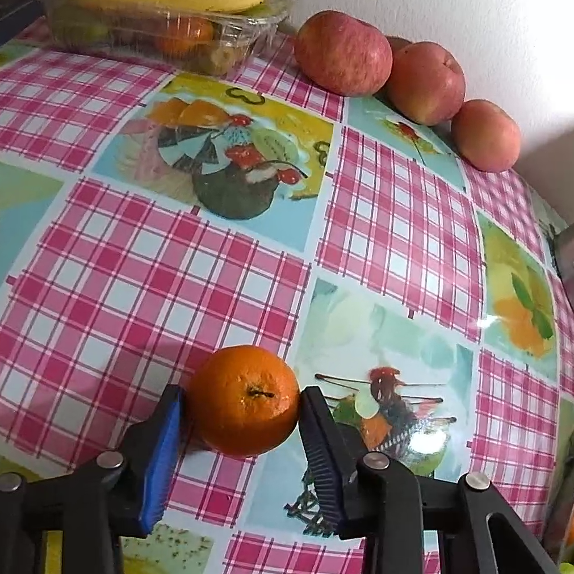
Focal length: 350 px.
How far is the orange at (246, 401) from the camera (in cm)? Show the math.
Real size ≈ 3.6 cm
Edge pixels: (186, 401), (298, 401)
Apparent size = 298 - 186 = 112 px
Distance from the camera = focal length · real size / apparent size = 350 · 3.6 / 112 = 11.2 cm
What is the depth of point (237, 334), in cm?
14.6
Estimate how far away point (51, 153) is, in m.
0.15
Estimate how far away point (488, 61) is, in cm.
20.9
